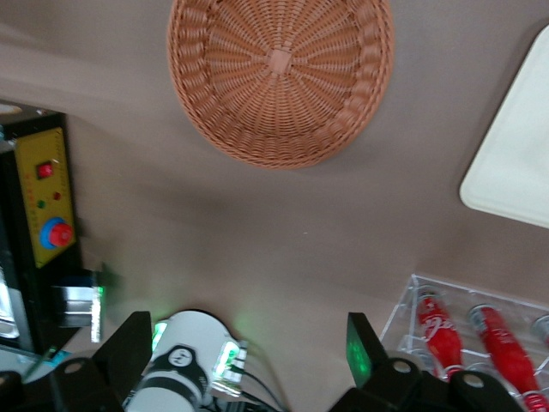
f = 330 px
(1) would 70 cm of forward travel leave the gripper short of the basket at pixel (x=280, y=72)
Solution: no
(2) Along the gripper frame's vertical axis, how far is the basket at pixel (x=280, y=72) from where the gripper points?
Solution: up 19 cm
(3) So is the basket at pixel (x=280, y=72) left of the fingers, or right of them?
Solution: right
